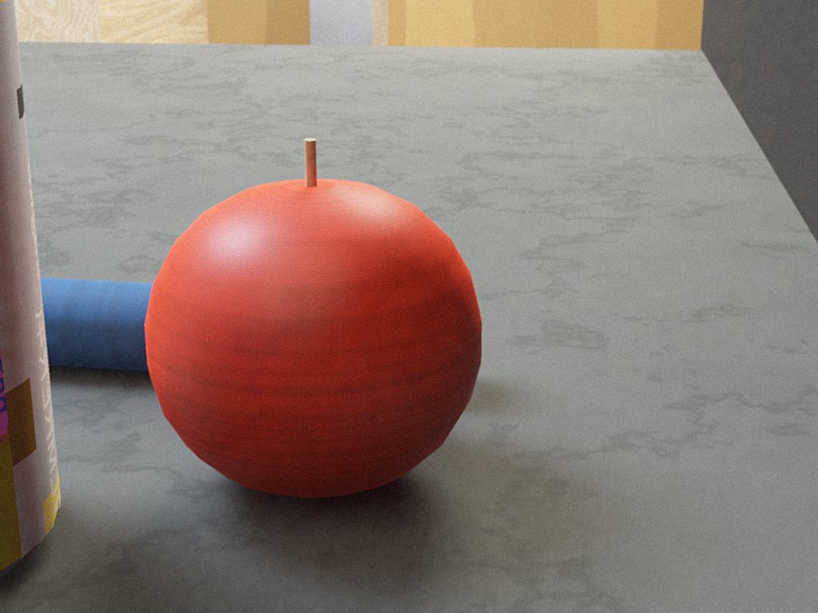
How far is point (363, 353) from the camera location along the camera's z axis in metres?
0.270

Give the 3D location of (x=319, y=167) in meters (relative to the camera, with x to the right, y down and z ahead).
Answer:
(-0.042, -0.066, 0.636)

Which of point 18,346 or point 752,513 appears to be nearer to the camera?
point 18,346

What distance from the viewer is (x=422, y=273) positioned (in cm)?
27.9

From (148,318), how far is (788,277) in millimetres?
254

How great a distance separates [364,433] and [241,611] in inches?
1.70

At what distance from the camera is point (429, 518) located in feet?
0.968

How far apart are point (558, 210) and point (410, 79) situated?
1.179ft

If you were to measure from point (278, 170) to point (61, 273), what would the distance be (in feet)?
0.578

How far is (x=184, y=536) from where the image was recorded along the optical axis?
288mm

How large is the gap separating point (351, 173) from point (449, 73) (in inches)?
12.32

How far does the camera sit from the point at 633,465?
0.321 metres

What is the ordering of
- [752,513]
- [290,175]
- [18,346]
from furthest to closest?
[290,175] → [752,513] → [18,346]

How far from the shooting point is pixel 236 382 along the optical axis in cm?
27.1

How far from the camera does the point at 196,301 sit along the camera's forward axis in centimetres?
27.6

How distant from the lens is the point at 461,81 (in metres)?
0.885

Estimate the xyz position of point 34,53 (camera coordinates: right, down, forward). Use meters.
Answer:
(-0.283, -0.192, 1.023)

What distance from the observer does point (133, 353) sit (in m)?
0.367

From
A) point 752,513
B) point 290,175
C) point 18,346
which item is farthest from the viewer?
point 290,175

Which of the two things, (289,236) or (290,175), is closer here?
(289,236)

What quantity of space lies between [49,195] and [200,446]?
0.327m

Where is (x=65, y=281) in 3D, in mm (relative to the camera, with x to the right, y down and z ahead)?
(-96, -7, 377)

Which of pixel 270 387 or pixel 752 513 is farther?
pixel 752 513
